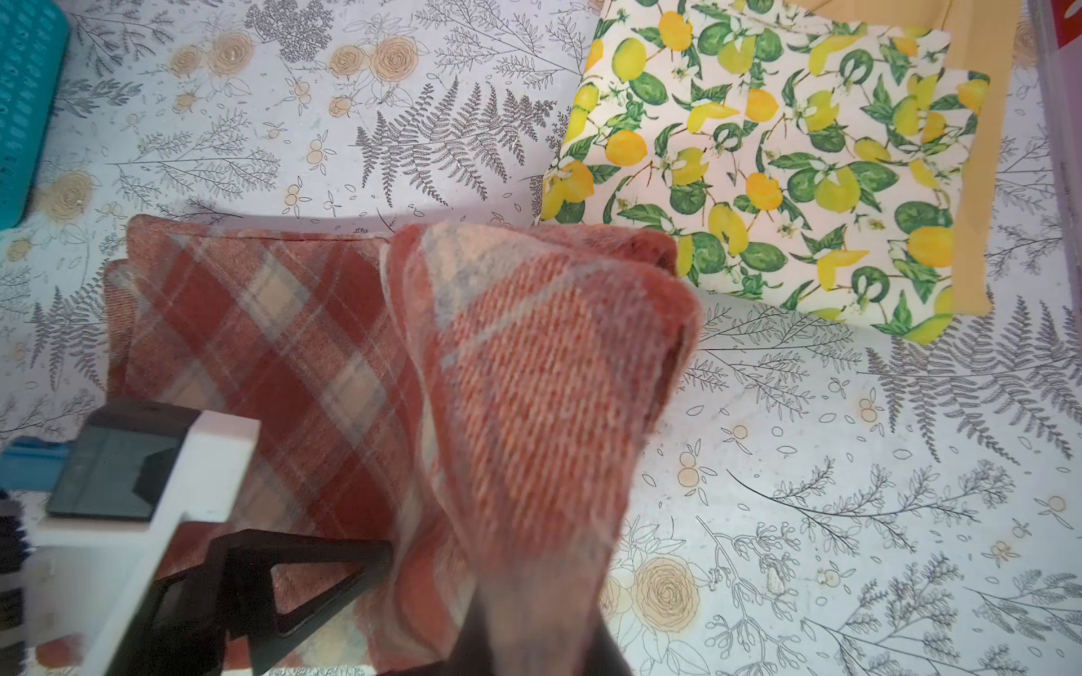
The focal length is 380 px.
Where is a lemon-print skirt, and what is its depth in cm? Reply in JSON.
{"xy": [772, 132], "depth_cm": 22.9}
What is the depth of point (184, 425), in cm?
12.6
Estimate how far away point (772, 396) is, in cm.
24.1
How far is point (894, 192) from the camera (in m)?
0.21
